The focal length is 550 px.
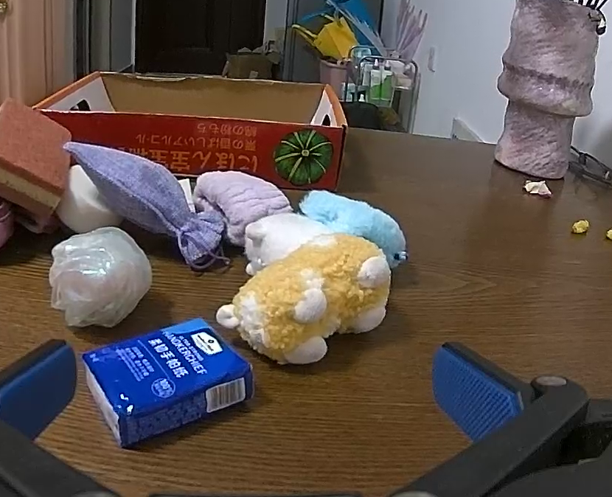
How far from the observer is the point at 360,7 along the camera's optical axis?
2.606 m

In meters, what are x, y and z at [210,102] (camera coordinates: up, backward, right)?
(0.201, -0.730, -0.130)

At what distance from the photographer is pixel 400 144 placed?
752 mm

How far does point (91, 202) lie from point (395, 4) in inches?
101.08

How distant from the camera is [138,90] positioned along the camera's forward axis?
28.23 inches

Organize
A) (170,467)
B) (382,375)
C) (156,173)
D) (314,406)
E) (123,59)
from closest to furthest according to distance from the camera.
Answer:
(170,467)
(314,406)
(382,375)
(156,173)
(123,59)

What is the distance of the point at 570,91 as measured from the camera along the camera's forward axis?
2.051 ft

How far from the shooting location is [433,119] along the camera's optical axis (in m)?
1.903

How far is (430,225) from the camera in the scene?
518 millimetres

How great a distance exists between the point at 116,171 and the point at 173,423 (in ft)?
0.658

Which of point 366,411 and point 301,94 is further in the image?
point 301,94

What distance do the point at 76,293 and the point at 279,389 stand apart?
12.9 cm

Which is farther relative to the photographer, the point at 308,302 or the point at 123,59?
the point at 123,59

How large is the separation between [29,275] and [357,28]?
101.60 inches

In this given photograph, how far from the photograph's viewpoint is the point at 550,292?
42.3 centimetres

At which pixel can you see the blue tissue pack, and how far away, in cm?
(167, 380), 25.5 cm

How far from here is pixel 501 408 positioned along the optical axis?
10.2 centimetres

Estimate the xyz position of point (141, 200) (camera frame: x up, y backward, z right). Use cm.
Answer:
(3.3, -37.8, -11.7)
